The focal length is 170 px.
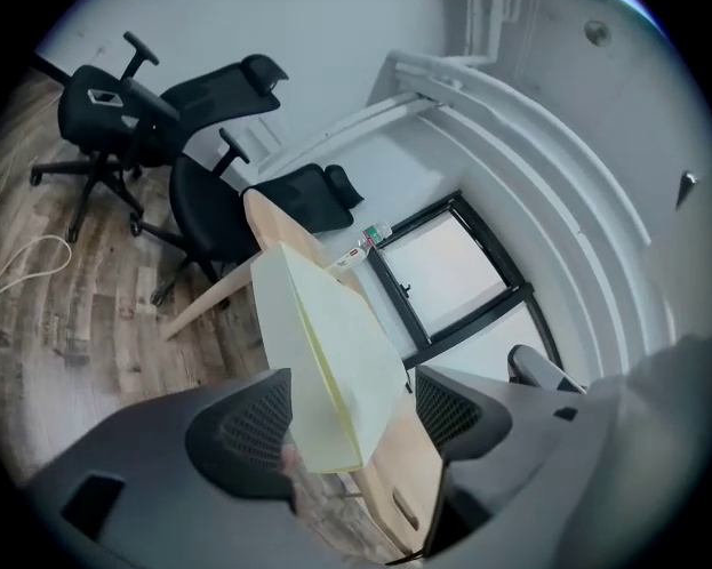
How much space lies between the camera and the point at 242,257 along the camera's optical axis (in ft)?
2.066

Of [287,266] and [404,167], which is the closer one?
[287,266]

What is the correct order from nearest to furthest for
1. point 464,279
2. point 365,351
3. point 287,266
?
point 287,266, point 365,351, point 464,279

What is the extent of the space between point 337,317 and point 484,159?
157.7cm

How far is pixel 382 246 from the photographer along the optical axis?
1351 mm

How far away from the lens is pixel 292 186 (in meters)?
0.941

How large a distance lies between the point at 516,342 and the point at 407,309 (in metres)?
0.883

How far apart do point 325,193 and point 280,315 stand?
1076mm

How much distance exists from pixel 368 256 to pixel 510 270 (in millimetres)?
1097

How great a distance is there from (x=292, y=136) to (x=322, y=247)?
4.486ft

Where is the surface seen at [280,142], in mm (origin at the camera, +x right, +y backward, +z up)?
(-660, -1185, 1240)

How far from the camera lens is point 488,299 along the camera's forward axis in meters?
1.071

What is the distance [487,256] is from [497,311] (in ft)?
1.367

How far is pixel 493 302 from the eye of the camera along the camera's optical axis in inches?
40.03

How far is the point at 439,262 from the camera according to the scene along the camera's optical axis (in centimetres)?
123.9

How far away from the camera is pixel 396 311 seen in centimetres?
124.6

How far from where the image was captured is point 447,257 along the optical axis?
1.226 m

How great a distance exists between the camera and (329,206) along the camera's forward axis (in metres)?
1.027

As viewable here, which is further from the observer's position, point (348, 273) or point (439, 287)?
point (439, 287)

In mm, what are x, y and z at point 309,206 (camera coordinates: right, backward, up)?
(-282, -969, 471)

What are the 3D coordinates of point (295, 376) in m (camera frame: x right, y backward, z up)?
(-0.052, -0.134, -0.079)

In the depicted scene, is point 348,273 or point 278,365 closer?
point 278,365

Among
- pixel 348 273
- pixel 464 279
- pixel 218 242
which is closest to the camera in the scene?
pixel 218 242
